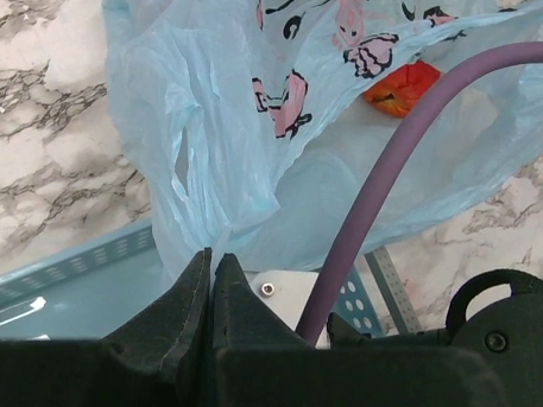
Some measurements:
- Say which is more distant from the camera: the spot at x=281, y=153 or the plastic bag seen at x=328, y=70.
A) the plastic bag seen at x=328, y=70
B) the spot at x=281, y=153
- A
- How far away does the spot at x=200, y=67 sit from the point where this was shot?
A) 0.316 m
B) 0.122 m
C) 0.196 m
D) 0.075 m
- C
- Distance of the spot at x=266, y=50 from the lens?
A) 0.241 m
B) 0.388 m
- A
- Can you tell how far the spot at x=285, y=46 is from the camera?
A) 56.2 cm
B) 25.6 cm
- B
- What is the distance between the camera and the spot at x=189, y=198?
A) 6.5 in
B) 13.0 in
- A
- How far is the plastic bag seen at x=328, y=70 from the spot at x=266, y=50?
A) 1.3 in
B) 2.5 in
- A
